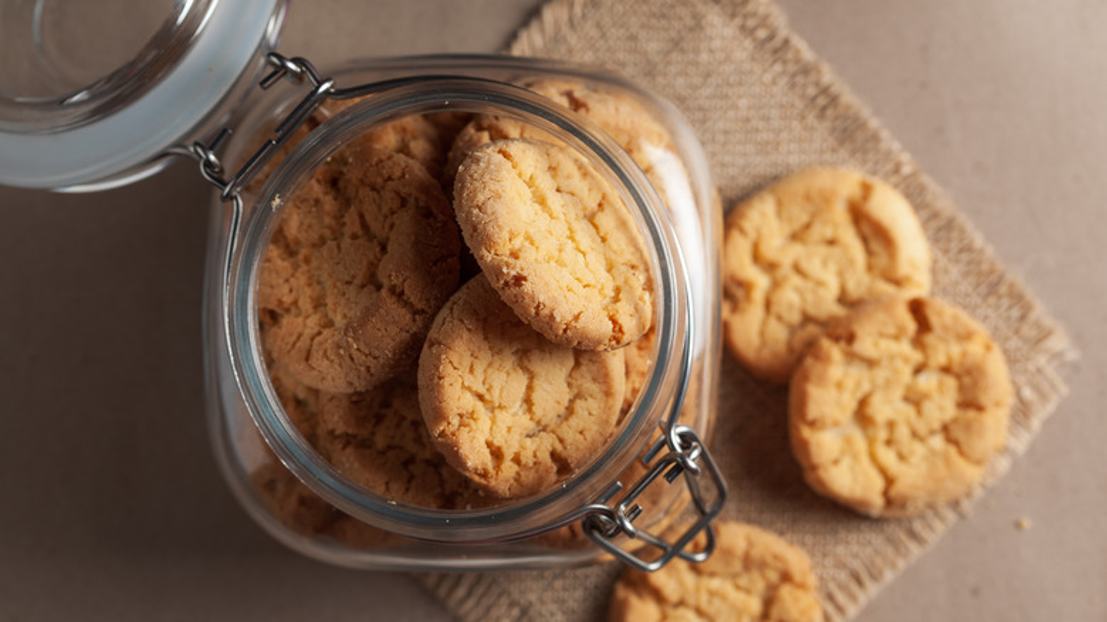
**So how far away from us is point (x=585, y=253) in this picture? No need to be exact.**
It's 23 centimetres away.

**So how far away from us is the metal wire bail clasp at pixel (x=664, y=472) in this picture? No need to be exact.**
It's 27 centimetres away.

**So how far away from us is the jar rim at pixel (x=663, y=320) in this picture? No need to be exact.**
It's 23 centimetres away.

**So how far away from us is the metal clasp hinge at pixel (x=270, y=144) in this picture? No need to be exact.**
It's 24 centimetres away.

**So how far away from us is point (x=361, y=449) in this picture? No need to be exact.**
It's 25 centimetres away.

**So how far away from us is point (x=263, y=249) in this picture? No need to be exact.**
It's 24 centimetres away.

